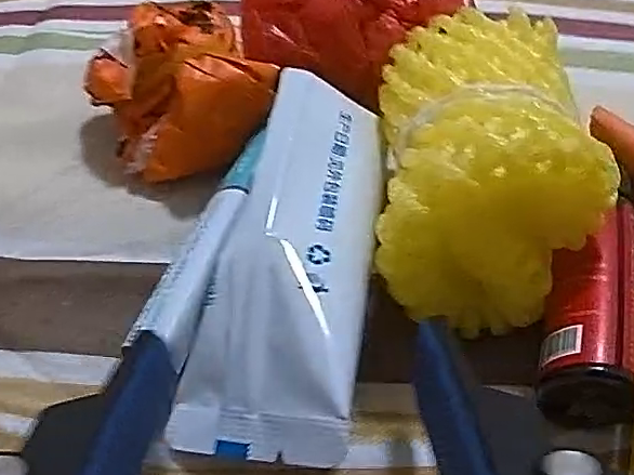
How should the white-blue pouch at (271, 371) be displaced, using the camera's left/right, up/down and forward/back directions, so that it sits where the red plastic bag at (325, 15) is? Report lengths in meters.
0.014 right, 0.081 up and 0.069 forward

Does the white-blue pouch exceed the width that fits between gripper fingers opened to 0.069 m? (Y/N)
N.

